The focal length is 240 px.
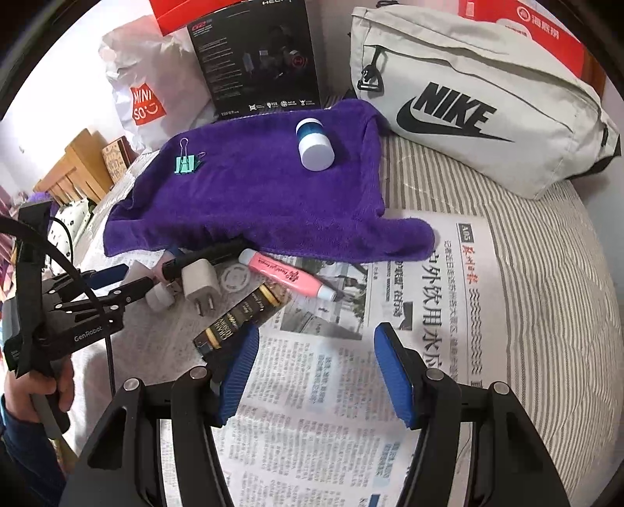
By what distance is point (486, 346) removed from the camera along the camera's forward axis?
140 mm

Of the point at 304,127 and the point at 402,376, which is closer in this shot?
the point at 402,376

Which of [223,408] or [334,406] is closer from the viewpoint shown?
[223,408]

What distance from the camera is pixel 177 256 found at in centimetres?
20.1

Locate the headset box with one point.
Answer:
[257,59]

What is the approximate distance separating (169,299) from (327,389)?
0.15m

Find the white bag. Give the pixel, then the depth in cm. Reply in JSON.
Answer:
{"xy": [488, 98], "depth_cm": 15.8}

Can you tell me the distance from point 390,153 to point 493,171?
133 mm

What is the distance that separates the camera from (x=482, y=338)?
0.471ft

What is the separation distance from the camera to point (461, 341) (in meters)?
0.15

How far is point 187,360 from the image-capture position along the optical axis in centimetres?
16.5

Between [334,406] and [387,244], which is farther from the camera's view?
[387,244]

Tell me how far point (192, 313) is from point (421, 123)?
1.057 feet

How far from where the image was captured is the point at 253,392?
147 millimetres

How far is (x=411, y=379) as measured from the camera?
7.2 cm

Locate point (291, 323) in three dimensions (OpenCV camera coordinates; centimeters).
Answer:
(-1.9, 4.3, 17.5)

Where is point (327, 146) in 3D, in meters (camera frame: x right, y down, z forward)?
(0.010, -0.124, 0.229)

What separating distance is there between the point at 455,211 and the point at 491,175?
91mm

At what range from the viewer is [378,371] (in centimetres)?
14.7
